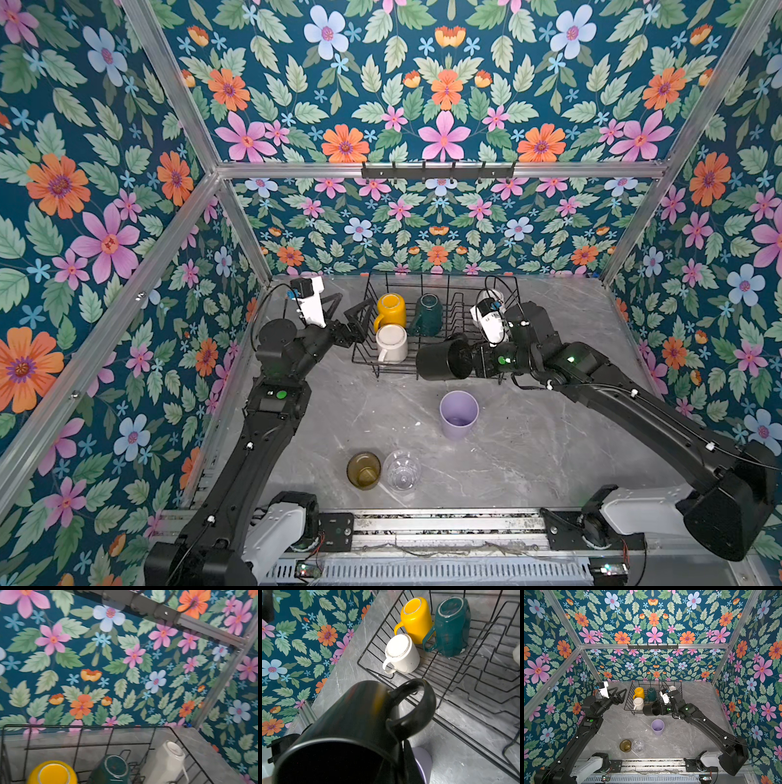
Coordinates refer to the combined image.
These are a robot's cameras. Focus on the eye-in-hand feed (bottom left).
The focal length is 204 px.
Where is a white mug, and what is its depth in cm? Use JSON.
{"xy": [165, 768], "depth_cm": 48.2}
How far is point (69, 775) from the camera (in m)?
0.348
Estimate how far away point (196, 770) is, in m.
0.684
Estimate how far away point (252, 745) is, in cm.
79.8
